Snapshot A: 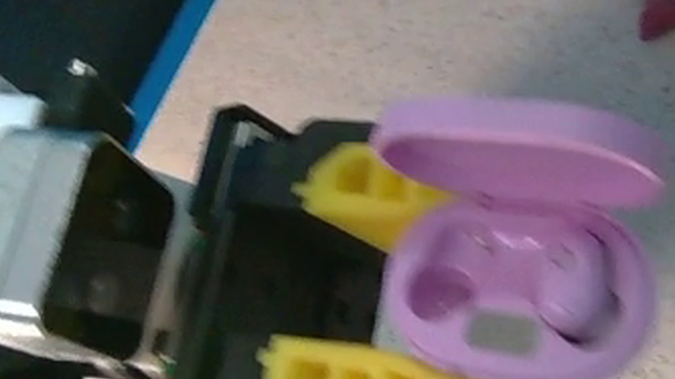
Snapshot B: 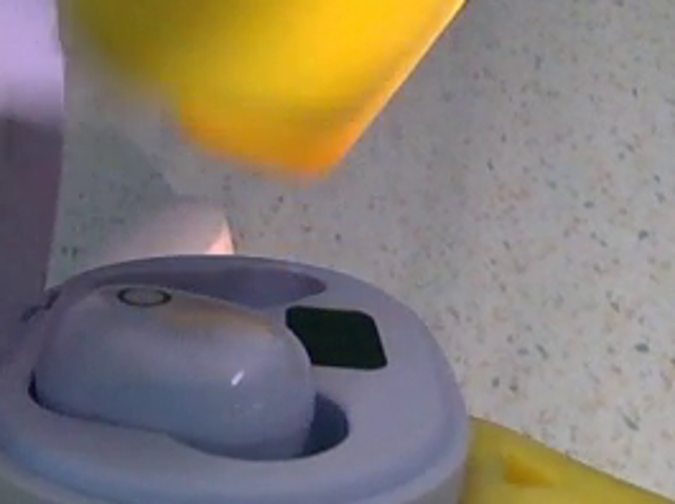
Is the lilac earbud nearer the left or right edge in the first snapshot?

Right.

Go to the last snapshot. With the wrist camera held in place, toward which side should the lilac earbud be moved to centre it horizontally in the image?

Right.

